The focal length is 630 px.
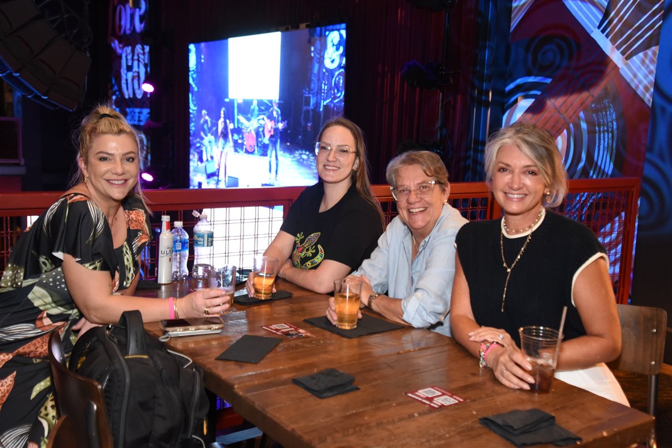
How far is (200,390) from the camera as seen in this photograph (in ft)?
5.59

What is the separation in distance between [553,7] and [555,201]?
3.50 meters

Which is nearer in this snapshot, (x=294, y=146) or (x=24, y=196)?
(x=24, y=196)

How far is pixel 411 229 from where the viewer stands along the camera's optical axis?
2.55m

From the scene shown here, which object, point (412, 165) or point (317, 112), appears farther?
point (317, 112)

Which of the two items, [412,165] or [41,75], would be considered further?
[41,75]

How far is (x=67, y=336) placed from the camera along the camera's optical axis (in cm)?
222

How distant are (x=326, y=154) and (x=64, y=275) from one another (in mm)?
1369

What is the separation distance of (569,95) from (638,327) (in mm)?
3299

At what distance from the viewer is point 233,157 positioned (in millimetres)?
8008

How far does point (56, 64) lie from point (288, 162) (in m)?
2.50

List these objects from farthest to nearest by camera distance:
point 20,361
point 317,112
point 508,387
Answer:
1. point 317,112
2. point 20,361
3. point 508,387

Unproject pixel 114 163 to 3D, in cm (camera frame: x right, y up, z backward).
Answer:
(-81, 22, -231)

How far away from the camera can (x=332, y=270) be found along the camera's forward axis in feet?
8.87

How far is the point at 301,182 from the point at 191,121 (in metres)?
2.95

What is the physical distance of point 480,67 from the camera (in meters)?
5.48

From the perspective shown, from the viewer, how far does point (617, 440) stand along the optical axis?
4.84 feet

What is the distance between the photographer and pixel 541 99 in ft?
17.4

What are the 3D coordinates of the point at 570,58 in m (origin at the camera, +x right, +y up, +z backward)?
(1.89, 1.33, -5.09)

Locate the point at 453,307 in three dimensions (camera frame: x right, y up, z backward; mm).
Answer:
(412, -294, -2223)

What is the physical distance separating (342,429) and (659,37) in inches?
169

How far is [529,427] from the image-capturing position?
143cm

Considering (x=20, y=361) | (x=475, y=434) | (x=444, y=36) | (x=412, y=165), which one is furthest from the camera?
(x=444, y=36)
